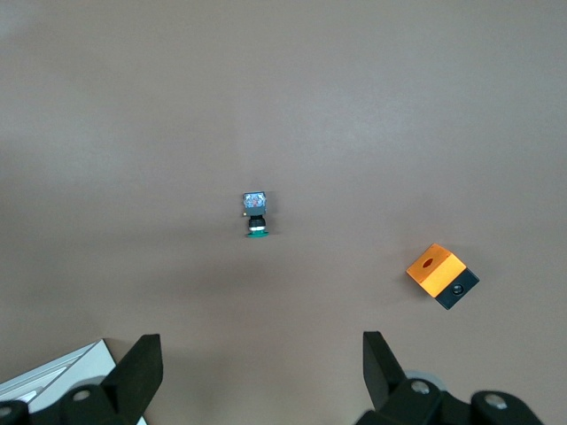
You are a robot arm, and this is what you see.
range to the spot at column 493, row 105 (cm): 57.5
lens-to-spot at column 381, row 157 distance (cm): 59.5
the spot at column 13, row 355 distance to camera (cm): 67.9
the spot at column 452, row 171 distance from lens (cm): 59.4
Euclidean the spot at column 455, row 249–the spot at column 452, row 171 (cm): 14.0
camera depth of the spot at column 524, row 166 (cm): 58.8
